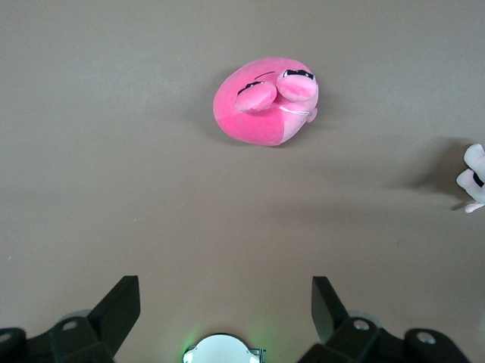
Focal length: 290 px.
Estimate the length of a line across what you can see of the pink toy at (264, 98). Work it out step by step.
True size ~ 14.0 cm
Endpoints: (241, 67), (292, 135)
Size in the image = sqrt((292 - 241)**2 + (135 - 67)**2) = 85 px
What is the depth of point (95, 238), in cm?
66.1
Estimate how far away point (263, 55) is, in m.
0.569
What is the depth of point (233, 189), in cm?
62.7
